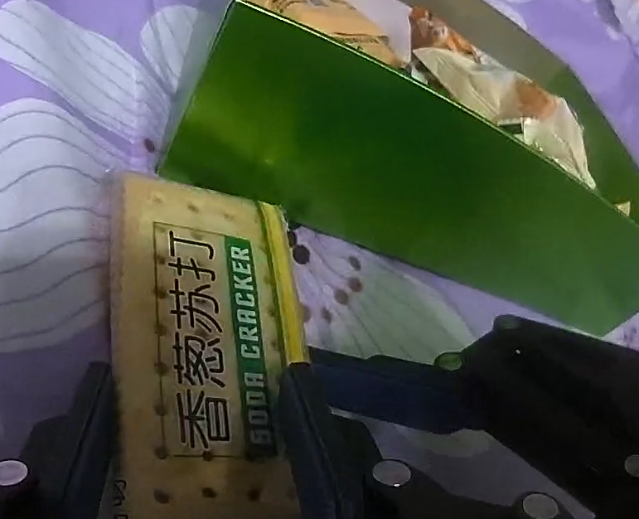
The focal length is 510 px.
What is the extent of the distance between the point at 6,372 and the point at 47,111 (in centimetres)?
8.6

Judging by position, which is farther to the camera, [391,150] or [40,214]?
[391,150]

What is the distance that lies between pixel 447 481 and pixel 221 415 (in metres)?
0.089

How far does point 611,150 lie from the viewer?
0.299 m

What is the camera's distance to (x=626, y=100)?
2.199 feet

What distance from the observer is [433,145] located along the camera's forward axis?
159 mm

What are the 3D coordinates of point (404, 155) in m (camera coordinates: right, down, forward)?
(0.028, -0.033, 0.162)

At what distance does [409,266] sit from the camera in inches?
8.28

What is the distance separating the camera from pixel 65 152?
138mm

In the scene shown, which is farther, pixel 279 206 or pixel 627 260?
pixel 627 260

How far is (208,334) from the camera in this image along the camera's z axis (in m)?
0.122

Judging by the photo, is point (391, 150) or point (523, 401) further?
point (391, 150)

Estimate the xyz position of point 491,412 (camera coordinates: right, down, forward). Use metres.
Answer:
(0.049, 0.042, 0.133)

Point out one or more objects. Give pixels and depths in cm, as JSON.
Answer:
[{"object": "green box", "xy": [415, 184], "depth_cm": 17.3}]

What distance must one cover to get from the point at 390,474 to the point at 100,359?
76 mm

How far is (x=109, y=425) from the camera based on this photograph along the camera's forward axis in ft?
0.310

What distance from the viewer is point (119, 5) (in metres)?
0.208
